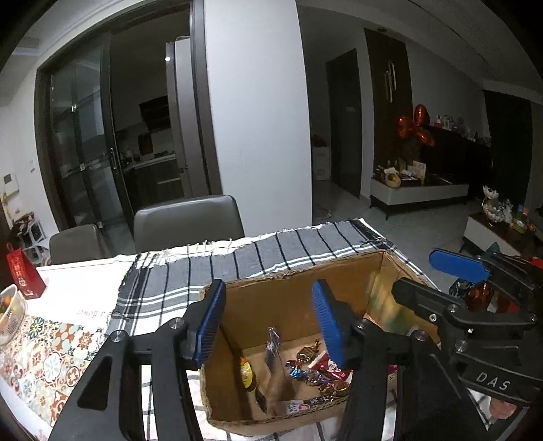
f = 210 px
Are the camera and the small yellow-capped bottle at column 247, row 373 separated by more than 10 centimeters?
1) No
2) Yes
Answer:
2) Yes
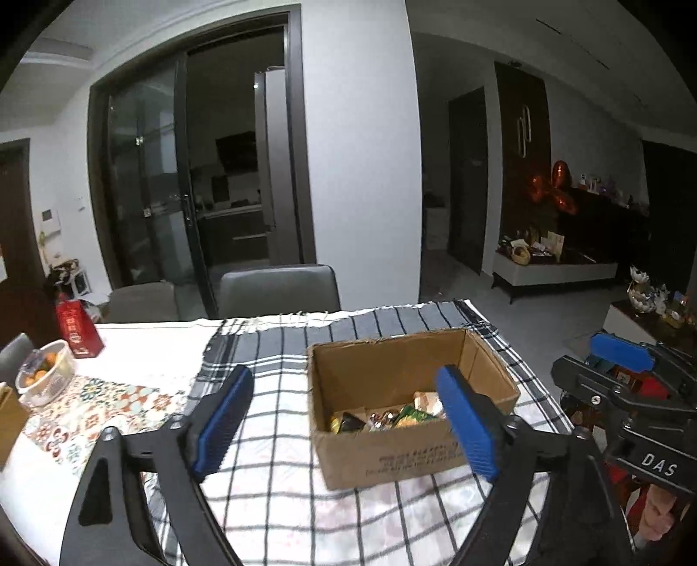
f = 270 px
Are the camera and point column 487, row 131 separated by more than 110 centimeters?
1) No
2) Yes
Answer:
2) Yes
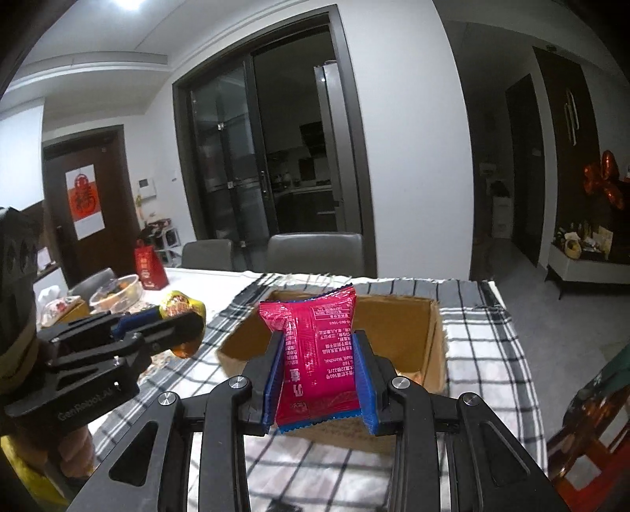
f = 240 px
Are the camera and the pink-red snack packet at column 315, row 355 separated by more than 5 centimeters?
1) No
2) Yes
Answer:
2) Yes
